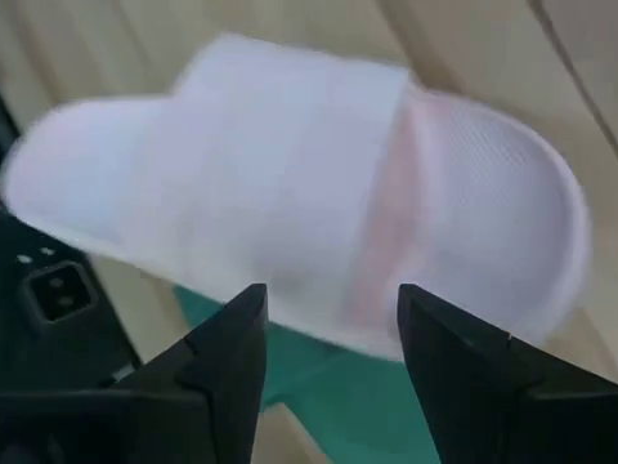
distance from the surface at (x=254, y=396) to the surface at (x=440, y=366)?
roughly 3.9 cm

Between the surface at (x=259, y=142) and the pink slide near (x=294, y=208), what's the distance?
roughly 2.4 cm

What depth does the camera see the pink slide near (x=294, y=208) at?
roughly 12.6 cm

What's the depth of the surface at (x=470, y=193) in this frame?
roughly 15.4 cm

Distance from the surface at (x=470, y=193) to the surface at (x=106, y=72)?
roughly 25.2 cm

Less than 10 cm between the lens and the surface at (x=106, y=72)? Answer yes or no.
no

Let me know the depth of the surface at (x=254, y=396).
roughly 8.8 cm

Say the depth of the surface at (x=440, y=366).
roughly 8.4 cm

